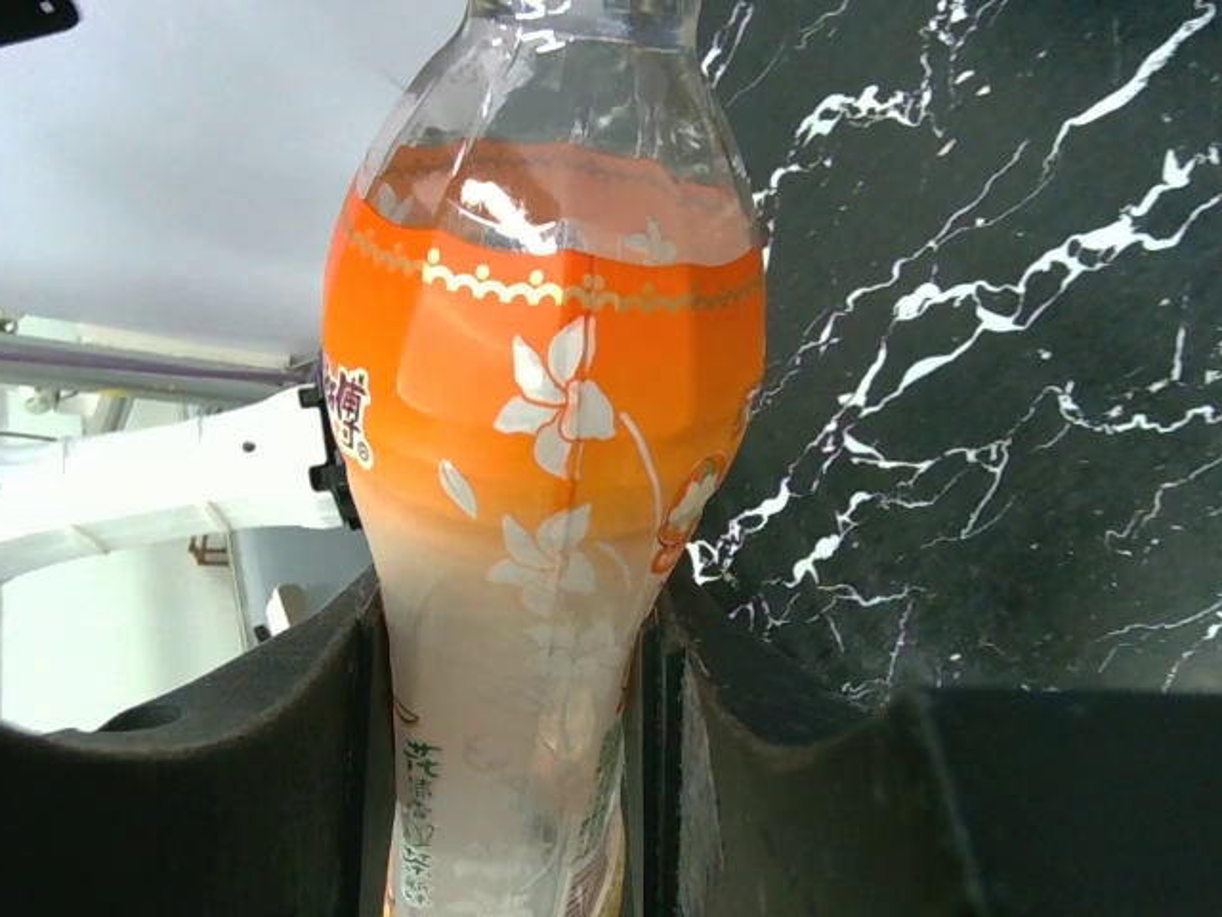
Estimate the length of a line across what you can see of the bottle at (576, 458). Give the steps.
Real span ≈ 4.5 cm
Endpoints: (350, 458), (732, 458)
Span in the image = 732 - 350 = 382 px
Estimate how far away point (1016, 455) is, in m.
0.309
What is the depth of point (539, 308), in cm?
8.4
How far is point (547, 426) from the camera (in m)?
0.086
